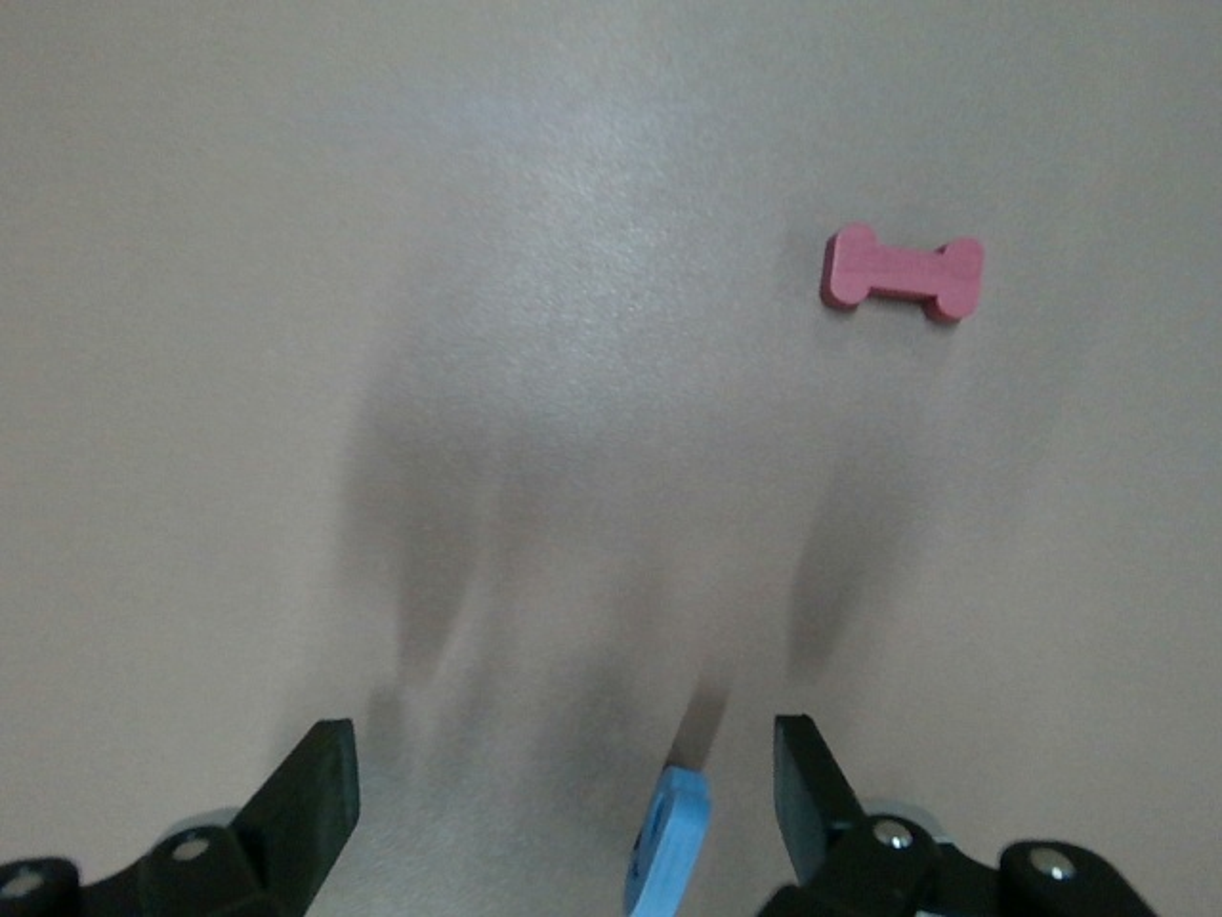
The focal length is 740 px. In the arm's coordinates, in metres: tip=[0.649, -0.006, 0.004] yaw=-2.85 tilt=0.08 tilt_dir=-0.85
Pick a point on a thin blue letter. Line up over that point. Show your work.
Thin blue letter: at (669, 866)
Going straight down, the gripper lands at: (569, 715)
Offset right in the image: about 0.022 m
Offset up in the image: about -0.024 m
Image right, in the arm's axes = (cos(yaw), sin(yaw)) = (cos(-2.85), sin(-2.85)) = (-0.958, -0.287)
Image up, in the arm's axes = (-sin(yaw), cos(yaw)) = (0.287, -0.958)
Move = offset right * image right + offset up * image up = 0.022 * (-0.958, -0.287) + (-0.024) * (0.287, -0.958) = (-0.028, 0.017) m
Goal = tip + move = (0.649, -0.006) + (-0.028, 0.017) = (0.621, 0.011) m
Length of the move = sqrt((-0.028)^2 + 0.017^2) = 0.033 m
Lined up before moving (within 0.02 m)? 0.033 >= 0.02, so no
